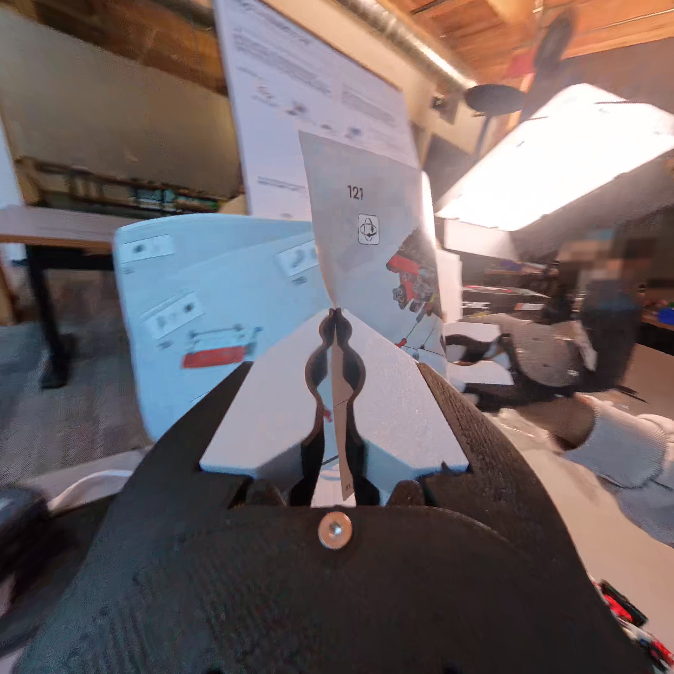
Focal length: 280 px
### Estimate the distance between the camera and the white board at (310, 91).
[A] 0.32 m
[B] 0.17 m
[A] 0.32 m

### Compute the depth of the surface at (210, 70) in camera coordinates.
[A] 5.08 m
[B] 3.04 m
[B] 3.04 m

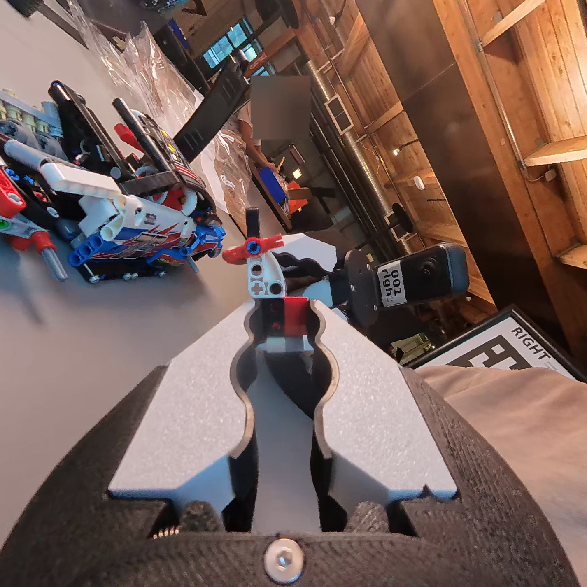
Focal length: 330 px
### Estimate the distance between the camera and the partly built car at (71, 178).
[A] 0.15 m
[B] 0.10 m
[C] 0.21 m
[D] 0.30 m
[A] 0.15 m

### Compute the depth of the assembly at (291, 318) in camera coordinates.
[A] 0.14 m
[B] 0.07 m
[C] 0.04 m
[A] 0.14 m

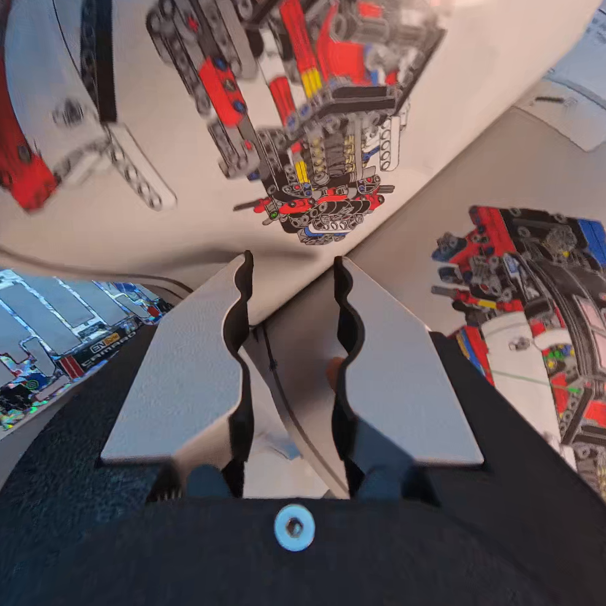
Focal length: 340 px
### Estimate the distance between the camera and the shiny sticker sheet at (10, 336).
[A] 0.28 m
[B] 0.14 m
[C] 0.56 m
[A] 0.28 m

### Compute the depth of the flat page at (549, 323) in camera coordinates.
[A] 0.14 m
[B] 1.03 m
[C] 0.53 m
[D] 0.27 m
[A] 0.14 m

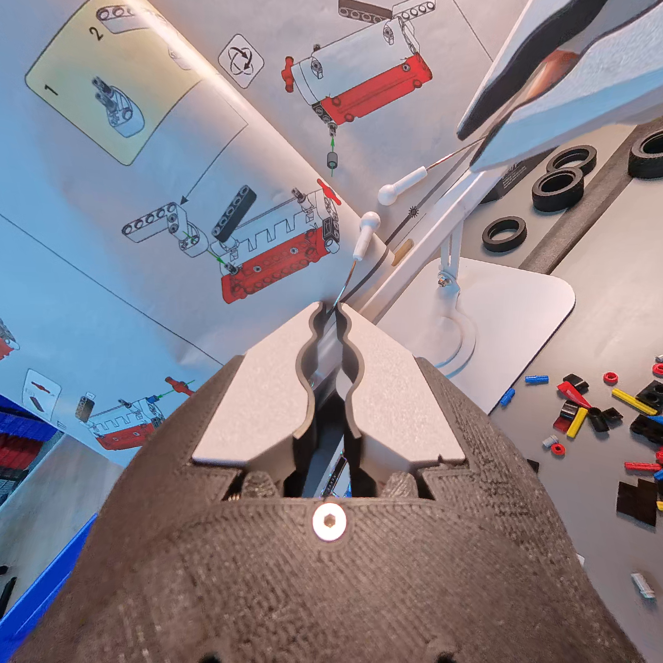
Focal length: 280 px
### Estimate the distance between the camera and the open instruction booklet at (161, 222).
[A] 0.17 m
[B] 0.12 m
[B] 0.12 m

### Compute the depth of the surface at (306, 371) in camera coordinates.
[A] 0.18 m
[B] 0.10 m
[C] 0.06 m
[B] 0.10 m

